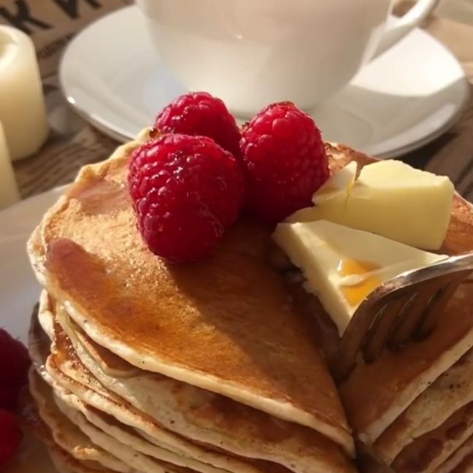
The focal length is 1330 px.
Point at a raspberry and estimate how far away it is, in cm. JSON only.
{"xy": [184, 195], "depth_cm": 31.0}
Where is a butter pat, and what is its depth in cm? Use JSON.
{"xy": [345, 262], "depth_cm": 31.6}
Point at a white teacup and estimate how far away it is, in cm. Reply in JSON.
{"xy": [274, 17], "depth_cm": 41.6}
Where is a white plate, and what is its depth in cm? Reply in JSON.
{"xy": [352, 114], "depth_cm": 46.5}
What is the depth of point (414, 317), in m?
0.32
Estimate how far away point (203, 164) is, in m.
0.31
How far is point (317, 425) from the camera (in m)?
0.30
